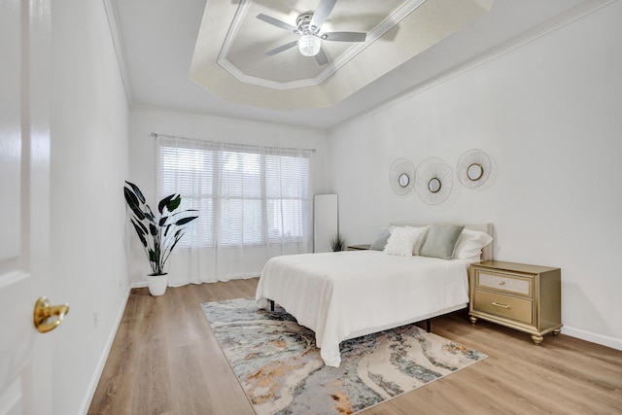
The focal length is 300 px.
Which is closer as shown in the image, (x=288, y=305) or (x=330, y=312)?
(x=330, y=312)

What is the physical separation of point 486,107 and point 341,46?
1.81 metres

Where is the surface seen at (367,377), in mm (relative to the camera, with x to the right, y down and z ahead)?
(402, 1202, 2141)

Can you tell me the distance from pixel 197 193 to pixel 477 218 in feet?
13.8

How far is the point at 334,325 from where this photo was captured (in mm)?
2324

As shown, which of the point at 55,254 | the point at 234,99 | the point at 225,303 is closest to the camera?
the point at 55,254

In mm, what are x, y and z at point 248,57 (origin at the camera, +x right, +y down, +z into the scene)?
(-778, -1858, 3760)

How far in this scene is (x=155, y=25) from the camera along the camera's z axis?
9.39 ft

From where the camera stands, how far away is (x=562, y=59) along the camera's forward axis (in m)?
2.83

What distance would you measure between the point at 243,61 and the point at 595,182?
12.8 feet

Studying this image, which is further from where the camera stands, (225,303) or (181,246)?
(181,246)

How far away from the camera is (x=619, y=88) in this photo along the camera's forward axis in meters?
2.49

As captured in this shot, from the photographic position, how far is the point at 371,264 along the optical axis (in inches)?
117

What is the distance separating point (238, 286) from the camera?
4.89 meters

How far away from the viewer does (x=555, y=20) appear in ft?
9.25

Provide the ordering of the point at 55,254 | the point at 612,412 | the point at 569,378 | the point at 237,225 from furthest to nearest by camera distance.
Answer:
the point at 237,225 > the point at 569,378 > the point at 612,412 > the point at 55,254

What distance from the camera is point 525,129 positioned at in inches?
122

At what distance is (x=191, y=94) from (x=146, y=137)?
1.14m

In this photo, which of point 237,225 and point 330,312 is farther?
point 237,225

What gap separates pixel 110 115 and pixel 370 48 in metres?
2.87

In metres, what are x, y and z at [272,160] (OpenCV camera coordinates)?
(-0.73, -0.89, 5.80)

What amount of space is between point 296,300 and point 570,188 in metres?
2.72

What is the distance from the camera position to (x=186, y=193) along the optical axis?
506 cm
